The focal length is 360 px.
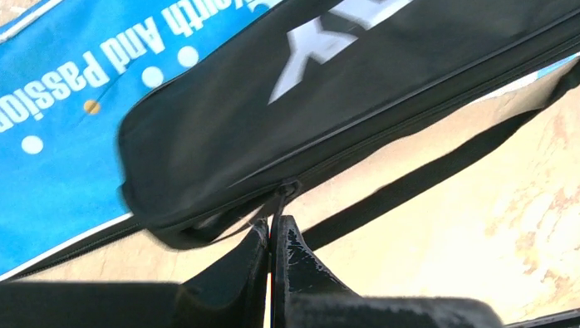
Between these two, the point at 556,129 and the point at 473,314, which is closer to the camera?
the point at 473,314

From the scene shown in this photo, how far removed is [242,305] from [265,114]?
13.1cm

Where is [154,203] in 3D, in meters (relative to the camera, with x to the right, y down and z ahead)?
(-0.071, 0.021, 0.188)

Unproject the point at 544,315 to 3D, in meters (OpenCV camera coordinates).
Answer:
(0.260, 0.155, 0.355)

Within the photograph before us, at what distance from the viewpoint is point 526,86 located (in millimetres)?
287

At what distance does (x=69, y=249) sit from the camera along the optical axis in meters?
0.22

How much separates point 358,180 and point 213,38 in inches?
5.63

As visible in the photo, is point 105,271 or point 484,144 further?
point 484,144

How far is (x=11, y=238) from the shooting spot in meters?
0.21

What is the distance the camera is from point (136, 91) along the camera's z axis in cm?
21.2

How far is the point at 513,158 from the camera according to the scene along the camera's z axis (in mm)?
303

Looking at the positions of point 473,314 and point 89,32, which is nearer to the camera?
point 473,314

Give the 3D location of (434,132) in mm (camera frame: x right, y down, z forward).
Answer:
(113, -25, 278)

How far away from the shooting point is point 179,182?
18.6 centimetres

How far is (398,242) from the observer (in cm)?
29.2

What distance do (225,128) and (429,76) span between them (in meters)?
0.10

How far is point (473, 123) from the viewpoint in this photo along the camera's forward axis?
0.922ft

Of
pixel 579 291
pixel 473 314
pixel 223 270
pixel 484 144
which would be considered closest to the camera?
pixel 473 314

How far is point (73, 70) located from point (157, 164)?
7.2 cm

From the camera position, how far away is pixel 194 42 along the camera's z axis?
213 mm

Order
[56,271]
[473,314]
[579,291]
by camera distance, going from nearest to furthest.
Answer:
1. [473,314]
2. [56,271]
3. [579,291]

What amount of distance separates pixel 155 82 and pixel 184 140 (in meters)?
0.05

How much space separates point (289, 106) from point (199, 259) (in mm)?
136
